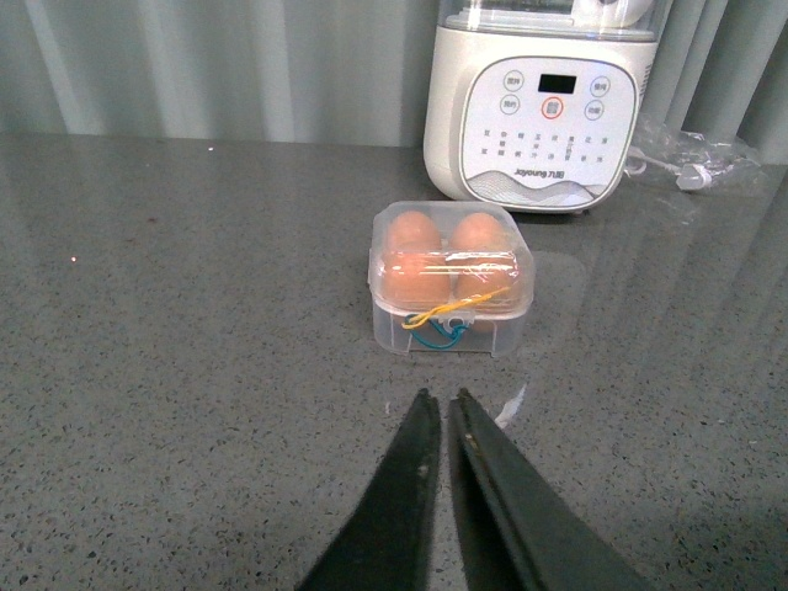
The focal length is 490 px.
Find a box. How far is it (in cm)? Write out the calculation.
Position in the image: (450, 280)
Endpoints: (368, 279), (533, 279)
Span in the image = 533 - 368 = 165 px
Actual span ≈ 10.0 cm
Distance = focal length * actual span / span in the image = 490 * 10.0 / 165 = 29.7 cm
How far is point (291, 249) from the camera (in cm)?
42.6
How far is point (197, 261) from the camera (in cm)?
40.2
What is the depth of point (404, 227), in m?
0.328
